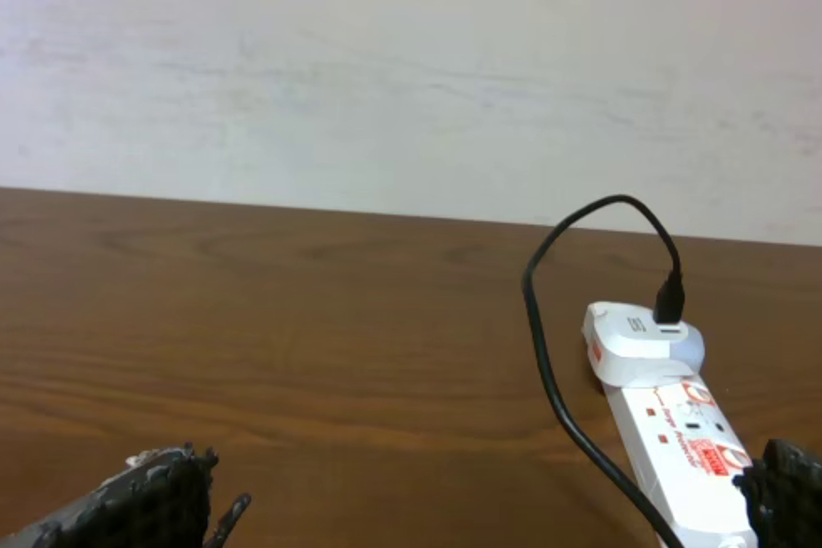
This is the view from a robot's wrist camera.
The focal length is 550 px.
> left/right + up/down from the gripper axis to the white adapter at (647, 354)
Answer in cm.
Right by 11.1 cm, down by 10.3 cm
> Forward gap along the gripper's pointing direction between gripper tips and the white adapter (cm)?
22.7 cm
